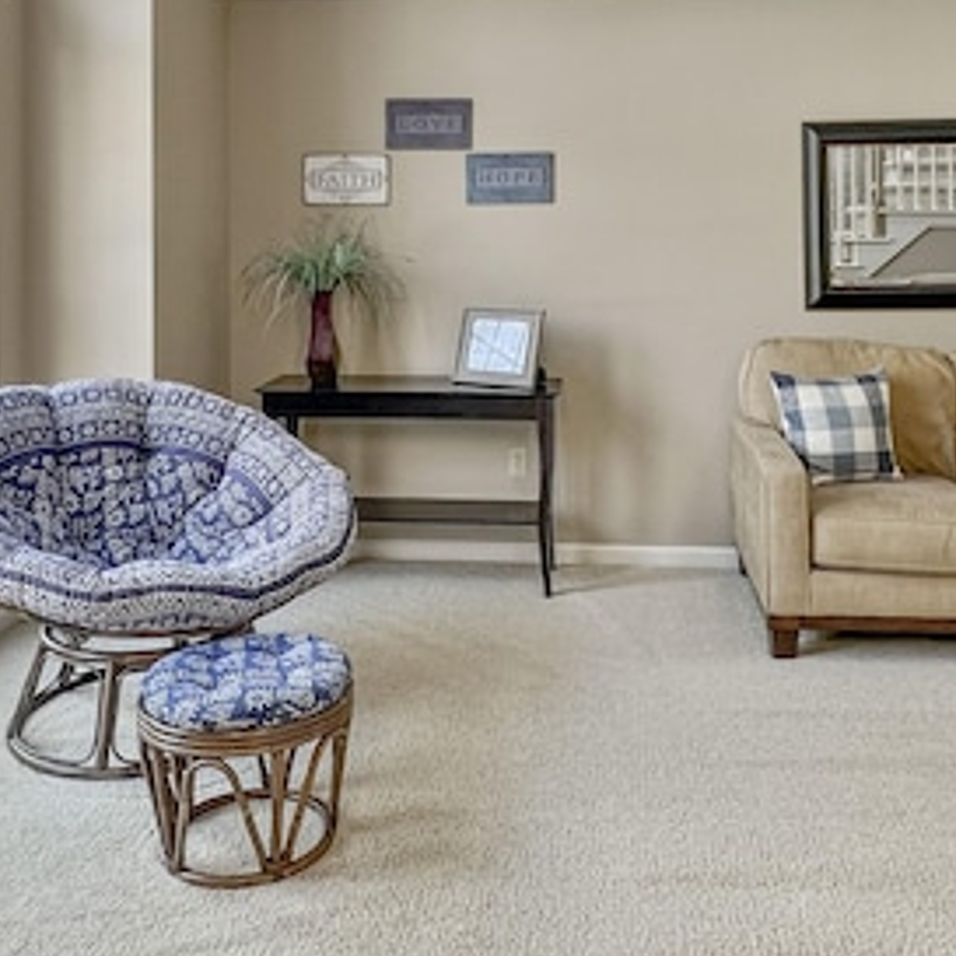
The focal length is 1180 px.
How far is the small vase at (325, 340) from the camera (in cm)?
459.0
